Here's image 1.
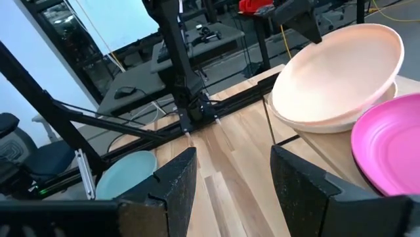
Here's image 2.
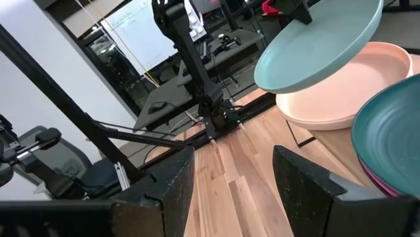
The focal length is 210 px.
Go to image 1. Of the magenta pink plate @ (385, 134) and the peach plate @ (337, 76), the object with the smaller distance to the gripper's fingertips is the magenta pink plate.
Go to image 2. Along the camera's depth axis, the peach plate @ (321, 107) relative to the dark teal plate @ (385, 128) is farther.
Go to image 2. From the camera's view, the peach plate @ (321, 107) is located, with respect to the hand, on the right.
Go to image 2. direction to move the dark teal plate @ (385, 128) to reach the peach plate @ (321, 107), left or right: left
